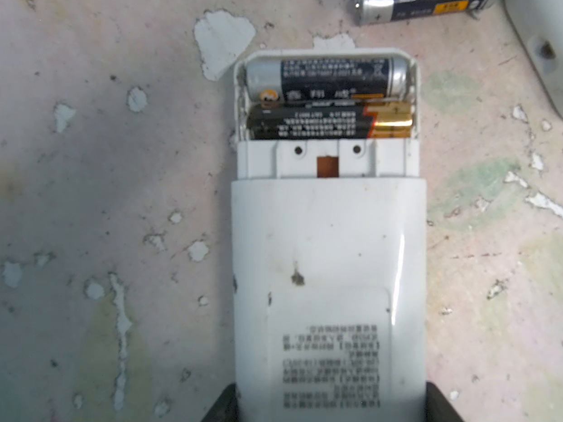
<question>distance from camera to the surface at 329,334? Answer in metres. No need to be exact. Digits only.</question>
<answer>0.08</answer>
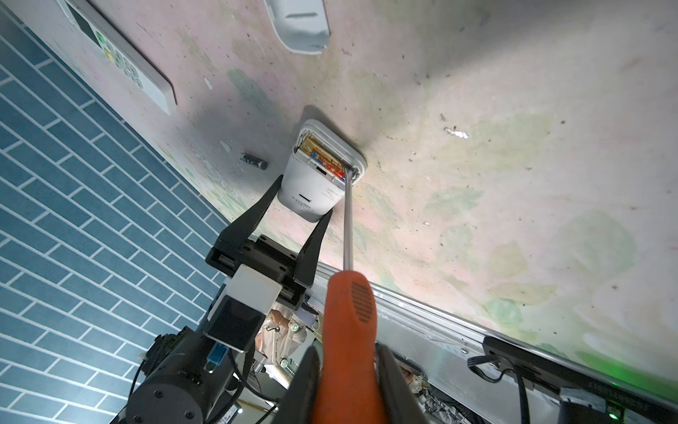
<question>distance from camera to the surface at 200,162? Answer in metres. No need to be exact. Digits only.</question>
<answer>0.46</answer>
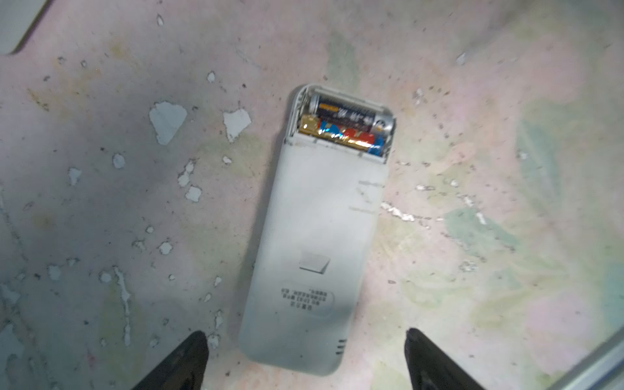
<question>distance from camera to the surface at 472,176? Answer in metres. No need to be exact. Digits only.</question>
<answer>0.12</answer>
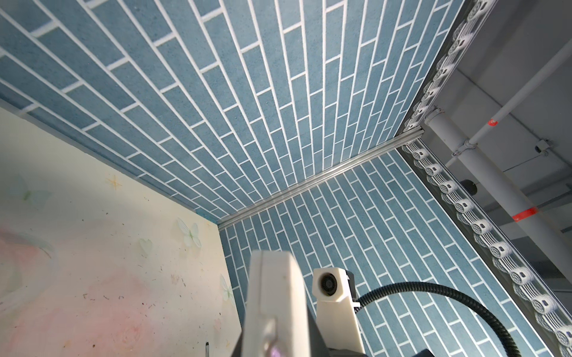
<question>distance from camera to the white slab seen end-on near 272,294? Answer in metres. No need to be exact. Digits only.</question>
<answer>0.06</answer>
